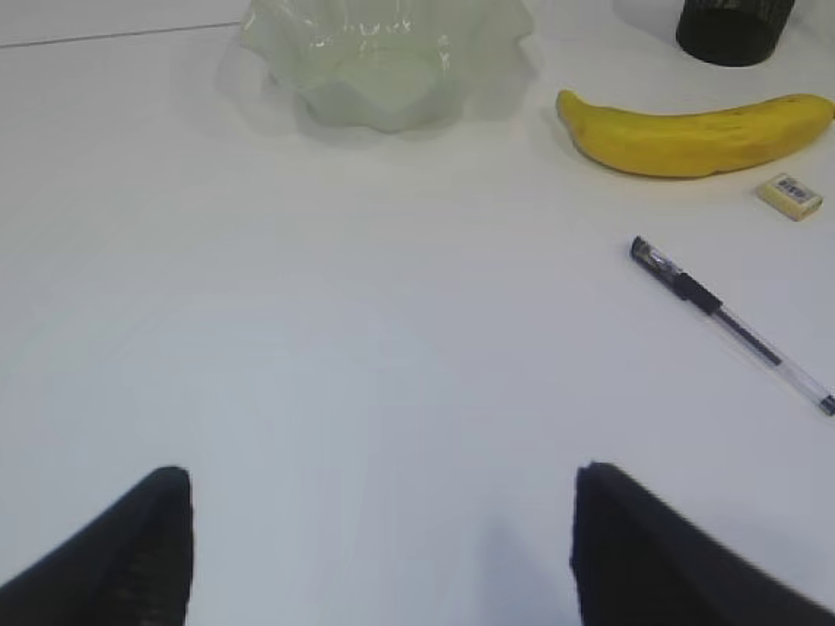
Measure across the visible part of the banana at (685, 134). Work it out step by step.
Real size ~ 16.9 cm
Opposite edges: (570, 133), (816, 137)
Size in the image = sqrt((816 - 570)**2 + (137 - 133)**2) = 246 px
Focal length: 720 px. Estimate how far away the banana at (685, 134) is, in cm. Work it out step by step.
Distance from the camera = focal length * real size / size in the image = 720 * 16.9 / 246 = 49.5 cm
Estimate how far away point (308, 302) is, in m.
0.444
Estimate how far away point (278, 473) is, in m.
0.373
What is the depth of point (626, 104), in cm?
56.0
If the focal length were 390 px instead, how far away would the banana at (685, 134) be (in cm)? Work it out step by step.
Distance from the camera = focal length * real size / size in the image = 390 * 16.9 / 246 = 26.8 cm
